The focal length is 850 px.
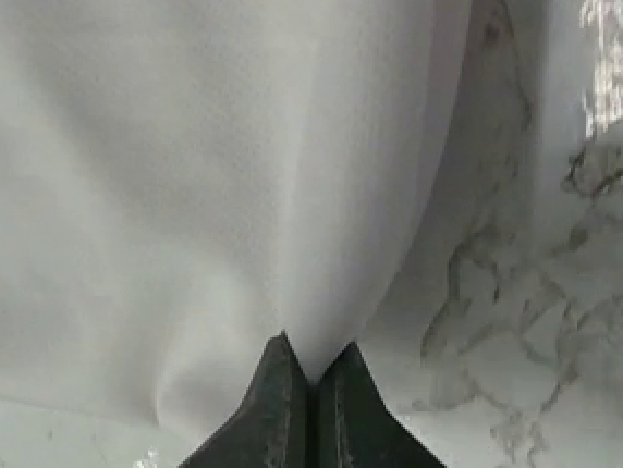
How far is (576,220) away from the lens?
0.128m

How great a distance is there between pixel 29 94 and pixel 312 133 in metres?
0.075

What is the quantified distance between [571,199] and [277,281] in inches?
2.15

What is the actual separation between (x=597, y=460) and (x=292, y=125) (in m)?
0.077

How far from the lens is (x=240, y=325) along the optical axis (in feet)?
0.548

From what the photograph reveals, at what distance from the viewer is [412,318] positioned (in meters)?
0.157

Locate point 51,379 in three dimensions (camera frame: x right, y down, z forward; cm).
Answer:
(-6.0, 3.4, 19.8)

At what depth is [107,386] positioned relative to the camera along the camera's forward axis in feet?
0.632

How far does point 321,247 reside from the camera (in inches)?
5.39

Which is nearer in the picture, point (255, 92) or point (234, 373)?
point (255, 92)

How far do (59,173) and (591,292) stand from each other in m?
0.112

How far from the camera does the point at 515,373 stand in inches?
5.79

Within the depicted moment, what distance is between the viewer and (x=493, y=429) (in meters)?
0.155

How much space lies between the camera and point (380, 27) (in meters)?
0.121

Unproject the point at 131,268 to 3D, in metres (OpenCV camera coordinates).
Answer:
(-0.038, 0.007, 0.179)

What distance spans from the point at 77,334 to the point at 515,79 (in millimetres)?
116

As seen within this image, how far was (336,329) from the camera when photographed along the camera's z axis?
0.137 metres

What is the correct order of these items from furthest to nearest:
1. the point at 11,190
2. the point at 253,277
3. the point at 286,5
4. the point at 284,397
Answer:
the point at 11,190 → the point at 253,277 → the point at 286,5 → the point at 284,397

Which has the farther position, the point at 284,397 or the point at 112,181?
the point at 112,181

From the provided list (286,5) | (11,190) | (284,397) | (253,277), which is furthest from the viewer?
(11,190)

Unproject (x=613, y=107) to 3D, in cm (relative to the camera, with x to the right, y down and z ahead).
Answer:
(4.2, -1.8, 11.8)

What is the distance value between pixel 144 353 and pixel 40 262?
0.109 ft

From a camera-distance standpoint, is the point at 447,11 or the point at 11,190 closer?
the point at 447,11
